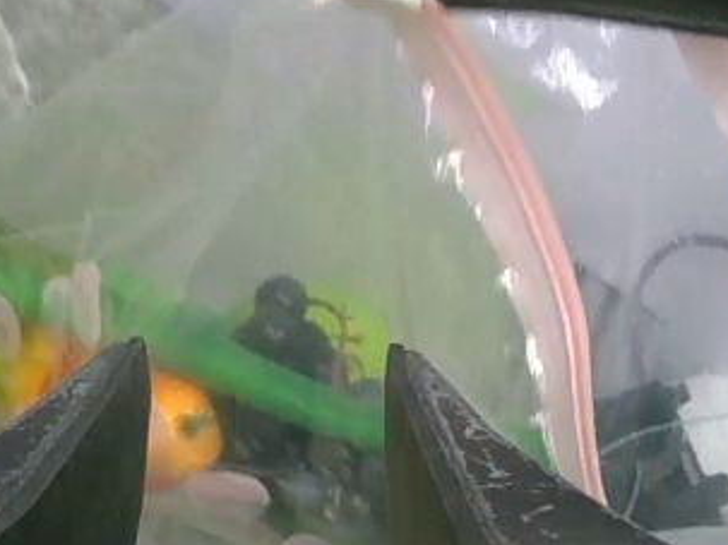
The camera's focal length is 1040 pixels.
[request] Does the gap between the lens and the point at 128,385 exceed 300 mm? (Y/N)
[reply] N
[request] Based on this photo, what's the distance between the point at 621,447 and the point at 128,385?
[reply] ~330 mm
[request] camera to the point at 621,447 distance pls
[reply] ~424 mm
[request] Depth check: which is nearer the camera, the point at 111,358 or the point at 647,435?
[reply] the point at 111,358
